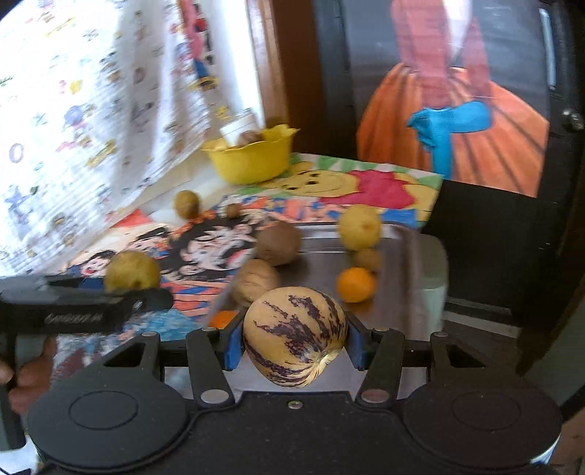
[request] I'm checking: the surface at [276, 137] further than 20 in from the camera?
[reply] Yep.
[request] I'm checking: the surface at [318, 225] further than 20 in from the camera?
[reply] Nope.
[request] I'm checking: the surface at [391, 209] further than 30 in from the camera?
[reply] Nope.
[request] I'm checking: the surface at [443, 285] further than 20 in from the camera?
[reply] Yep.
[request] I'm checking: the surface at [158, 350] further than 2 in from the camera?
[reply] Yep.
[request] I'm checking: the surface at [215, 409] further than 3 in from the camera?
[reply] Nope.
